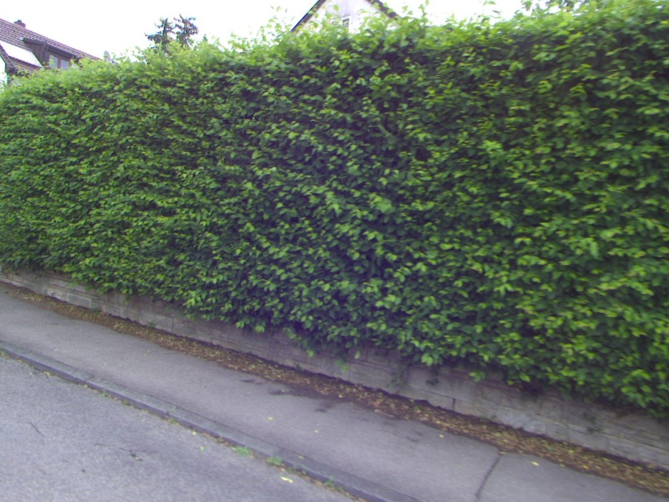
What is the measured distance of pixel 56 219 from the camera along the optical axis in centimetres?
686

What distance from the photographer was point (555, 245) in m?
4.19

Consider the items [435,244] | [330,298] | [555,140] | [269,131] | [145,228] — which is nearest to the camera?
[555,140]

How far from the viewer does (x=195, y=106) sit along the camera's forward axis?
561 centimetres

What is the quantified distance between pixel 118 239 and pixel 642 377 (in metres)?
5.55

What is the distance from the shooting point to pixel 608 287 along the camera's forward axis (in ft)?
12.8

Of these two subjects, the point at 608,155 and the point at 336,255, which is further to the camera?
the point at 336,255

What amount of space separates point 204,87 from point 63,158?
2604 millimetres

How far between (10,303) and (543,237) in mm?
6881

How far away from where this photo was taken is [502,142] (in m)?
4.29

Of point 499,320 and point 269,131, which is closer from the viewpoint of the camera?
point 499,320

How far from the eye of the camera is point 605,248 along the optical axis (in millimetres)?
3974

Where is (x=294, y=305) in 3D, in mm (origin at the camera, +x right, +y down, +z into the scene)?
(-401, 515, 5200)

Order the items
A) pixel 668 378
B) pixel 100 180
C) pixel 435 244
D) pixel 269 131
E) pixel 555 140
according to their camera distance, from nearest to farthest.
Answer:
pixel 668 378
pixel 555 140
pixel 435 244
pixel 269 131
pixel 100 180

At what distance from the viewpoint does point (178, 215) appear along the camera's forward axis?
5788 millimetres

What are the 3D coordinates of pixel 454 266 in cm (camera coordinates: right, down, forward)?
(98, 12, 446)

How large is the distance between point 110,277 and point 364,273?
139 inches

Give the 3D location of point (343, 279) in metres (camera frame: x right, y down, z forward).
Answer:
(0.07, 0.25, 4.95)

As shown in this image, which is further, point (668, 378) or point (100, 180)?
point (100, 180)

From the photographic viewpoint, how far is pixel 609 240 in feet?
12.8

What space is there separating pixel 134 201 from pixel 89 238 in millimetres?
1025

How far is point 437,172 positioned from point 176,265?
3179 millimetres

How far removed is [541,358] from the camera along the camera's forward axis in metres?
4.24
